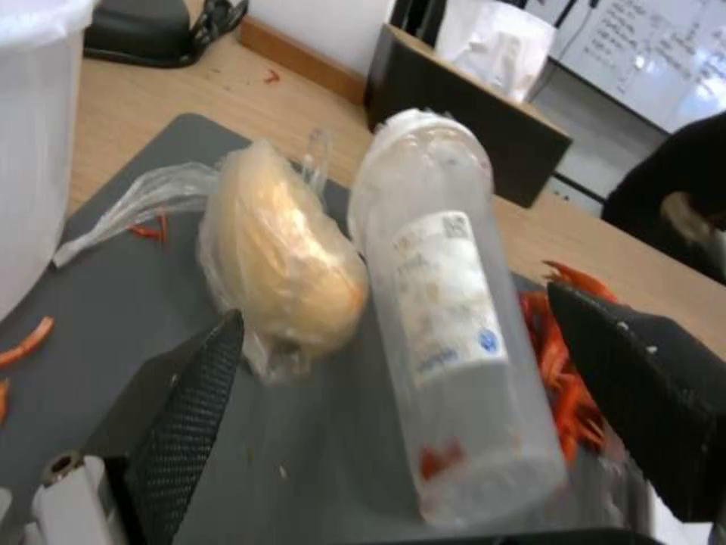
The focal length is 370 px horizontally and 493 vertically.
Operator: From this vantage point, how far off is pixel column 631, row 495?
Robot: 19 cm
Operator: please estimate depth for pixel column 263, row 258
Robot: 14 cm
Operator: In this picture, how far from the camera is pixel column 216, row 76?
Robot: 34 cm
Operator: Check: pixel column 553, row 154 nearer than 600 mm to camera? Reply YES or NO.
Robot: YES
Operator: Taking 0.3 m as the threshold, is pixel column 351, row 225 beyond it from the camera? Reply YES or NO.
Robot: NO
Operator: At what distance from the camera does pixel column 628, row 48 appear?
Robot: 212 cm
